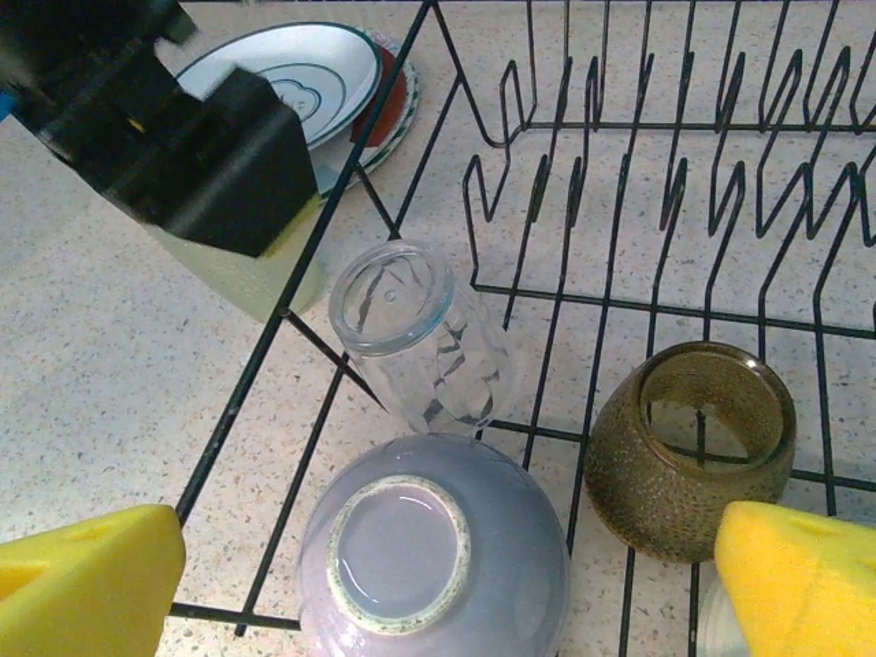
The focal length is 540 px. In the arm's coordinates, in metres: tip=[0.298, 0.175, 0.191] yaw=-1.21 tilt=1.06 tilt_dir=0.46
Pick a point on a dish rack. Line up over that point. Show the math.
Dish rack: pixel (281, 318)
Going straight down, the gripper lands at: (502, 606)
Gap right in the image ≈ -0.077 m
Gap up in the image ≈ 0.102 m
Image right, in the arm's axes = (cos(yaw), sin(yaw)) = (cos(-1.21), sin(-1.21)) = (0.353, -0.936)
Image up, in the arm's axes = (-sin(yaw), cos(yaw)) = (0.936, 0.353)
Move = gap right × image right + gap up × image up = -0.077 × (0.353, -0.936) + 0.102 × (0.936, 0.353) = (0.068, 0.108) m
Target = tip + move = (0.298, 0.175) + (0.068, 0.108) = (0.366, 0.283) m
Distance to move = √(0.068² + 0.108²) = 0.128 m
Lined up before moving (within 0.02 m)? 0.128 ≥ 0.02, so no
